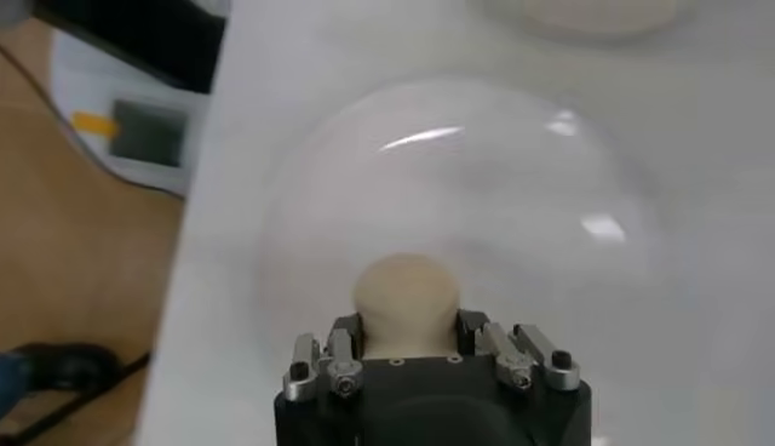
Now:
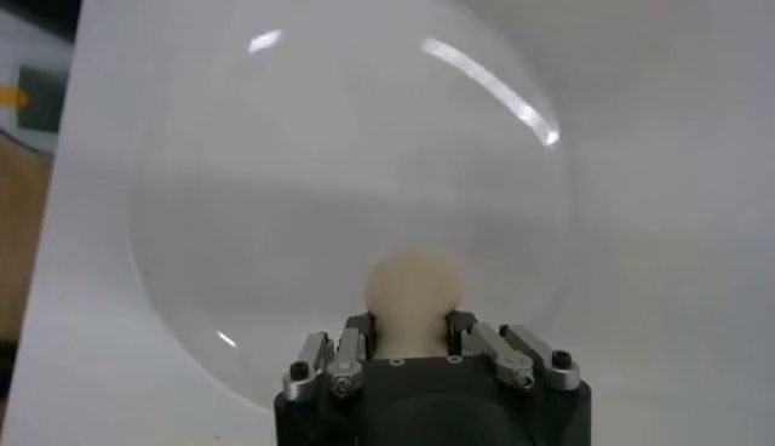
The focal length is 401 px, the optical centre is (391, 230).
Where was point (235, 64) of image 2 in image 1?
[344, 157]
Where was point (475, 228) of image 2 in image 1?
[557, 318]
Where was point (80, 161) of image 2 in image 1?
[202, 238]
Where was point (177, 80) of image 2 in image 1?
[293, 171]
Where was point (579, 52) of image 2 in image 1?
[667, 148]
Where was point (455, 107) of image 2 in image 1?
[544, 201]
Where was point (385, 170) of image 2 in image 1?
[475, 258]
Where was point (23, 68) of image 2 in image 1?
[119, 102]
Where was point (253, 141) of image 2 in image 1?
[355, 226]
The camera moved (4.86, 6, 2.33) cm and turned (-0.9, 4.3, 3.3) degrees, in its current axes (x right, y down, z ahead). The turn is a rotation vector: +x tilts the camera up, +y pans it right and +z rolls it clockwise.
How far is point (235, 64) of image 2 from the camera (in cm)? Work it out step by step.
In image 1: (344, 157)
Lens distortion: small
Without the rotation = (344, 157) rotated by (0.9, -4.3, -3.3) degrees = (309, 153)
Shift in y = 153 - 64 = 89 px
Pixels from centre = 153 - 230 = -77 px
Depth = (focal length · move down - pixels from centre · move ahead) / shift = (401 · 6 - (-77) · 2.33) / 89 = (2406 - (-179.41)) / 89 = 2585.41 / 89 = 29.0 cm
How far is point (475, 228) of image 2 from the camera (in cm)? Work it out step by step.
In image 1: (557, 318)
Lens distortion: small
Without the rotation = (557, 318) rotated by (0.9, -4.3, -3.3) degrees = (527, 301)
Shift in y = 301 - 228 = 73 px
Pixels from centre = 301 - 230 = 71 px
Depth = (focal length · move down - pixels from centre · move ahead) / shift = (401 · 6 - 71 · 2.33) / 73 = (2406 - 165.43) / 73 = 2240.57 / 73 = 30.7 cm
